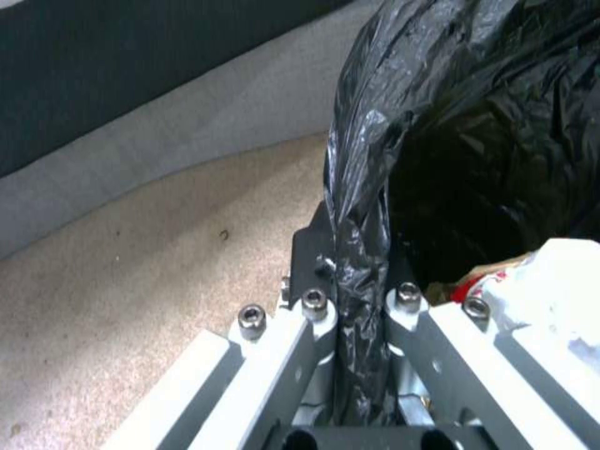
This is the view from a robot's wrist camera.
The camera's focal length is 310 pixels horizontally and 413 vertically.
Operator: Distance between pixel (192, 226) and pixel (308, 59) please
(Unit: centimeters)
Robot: 24.4 cm
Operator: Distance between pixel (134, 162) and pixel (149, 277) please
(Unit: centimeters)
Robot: 14.9 cm
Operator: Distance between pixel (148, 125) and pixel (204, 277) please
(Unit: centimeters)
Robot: 18.7 cm
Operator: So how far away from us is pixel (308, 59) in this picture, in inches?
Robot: 15.6 in
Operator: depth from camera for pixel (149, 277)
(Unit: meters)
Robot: 0.416 m
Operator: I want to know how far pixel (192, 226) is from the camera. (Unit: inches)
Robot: 17.8 in
